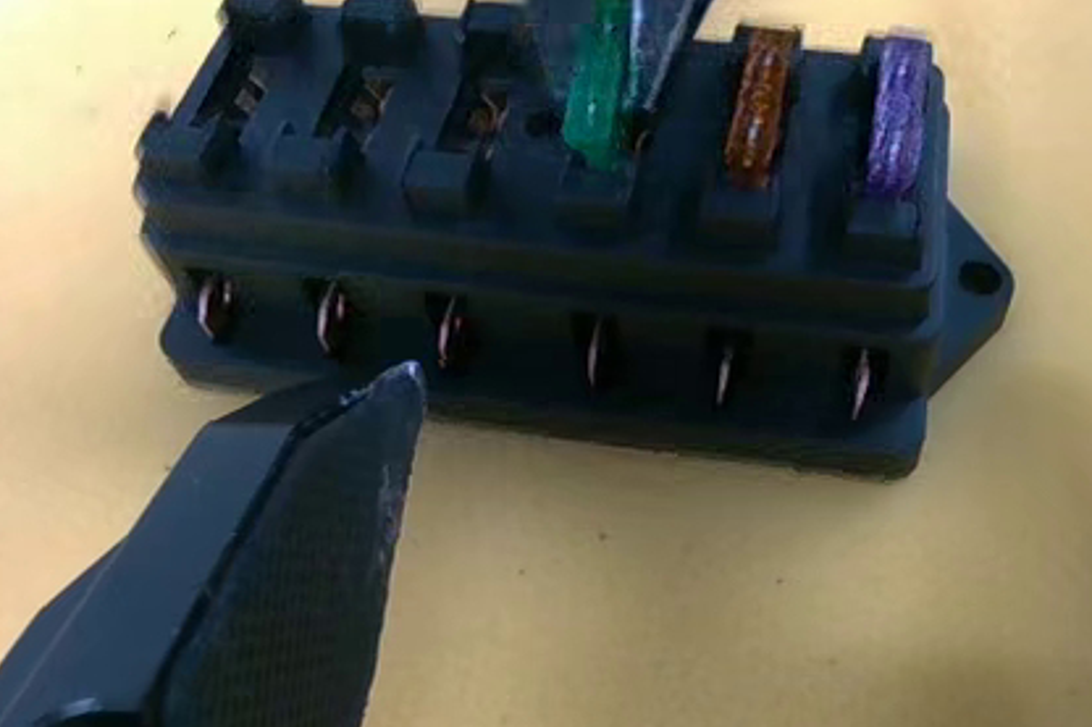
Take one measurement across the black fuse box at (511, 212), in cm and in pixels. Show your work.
Actual size ≈ 10.0 cm
Endpoints: (140, 165), (1009, 275)
Size in pixels = √((1009 − 140)² + (275 − 165)²) = 876 px
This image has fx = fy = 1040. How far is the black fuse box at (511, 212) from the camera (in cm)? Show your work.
Distance from the camera = focal length × actual size / size in pixels = 1040 × 10.0 / 876 = 11.9 cm
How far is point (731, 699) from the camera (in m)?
0.107
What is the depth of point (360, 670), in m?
0.083
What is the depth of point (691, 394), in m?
0.117
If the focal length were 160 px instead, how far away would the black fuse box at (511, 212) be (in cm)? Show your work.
Distance from the camera = focal length × actual size / size in pixels = 160 × 10.0 / 876 = 1.8 cm
